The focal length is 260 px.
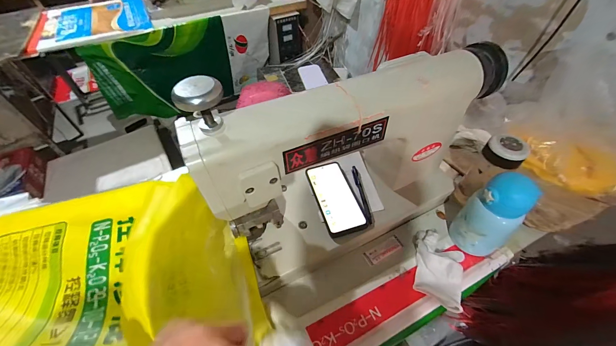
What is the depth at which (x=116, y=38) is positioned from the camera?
123.4 cm

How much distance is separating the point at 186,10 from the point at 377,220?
154.7 centimetres

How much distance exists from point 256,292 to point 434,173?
16.58 inches

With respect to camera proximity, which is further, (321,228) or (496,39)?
(496,39)

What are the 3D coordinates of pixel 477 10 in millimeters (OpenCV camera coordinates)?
(522, -502, 801)

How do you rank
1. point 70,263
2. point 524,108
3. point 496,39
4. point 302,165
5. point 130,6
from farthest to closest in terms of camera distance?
point 130,6, point 496,39, point 524,108, point 70,263, point 302,165

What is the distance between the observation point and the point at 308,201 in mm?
530

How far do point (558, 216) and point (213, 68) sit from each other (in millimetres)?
1713

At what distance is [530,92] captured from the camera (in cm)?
71.6

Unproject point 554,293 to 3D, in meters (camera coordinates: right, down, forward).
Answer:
(0.801, 0.391, 0.844)

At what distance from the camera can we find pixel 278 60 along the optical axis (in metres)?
1.68

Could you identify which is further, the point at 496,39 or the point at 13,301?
the point at 496,39

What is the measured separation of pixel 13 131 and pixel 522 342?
2451 mm

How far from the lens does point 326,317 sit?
1.429 ft

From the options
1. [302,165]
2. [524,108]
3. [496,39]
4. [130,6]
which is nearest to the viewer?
[302,165]

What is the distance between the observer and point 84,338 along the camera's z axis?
0.35m

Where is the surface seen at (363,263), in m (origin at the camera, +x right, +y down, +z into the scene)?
(0.108, 0.174, 0.501)

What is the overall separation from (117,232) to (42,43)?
129.6 centimetres

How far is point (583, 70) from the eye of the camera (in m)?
0.63

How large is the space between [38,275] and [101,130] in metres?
2.22

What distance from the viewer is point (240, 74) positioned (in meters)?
1.74

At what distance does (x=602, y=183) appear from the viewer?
57.8cm
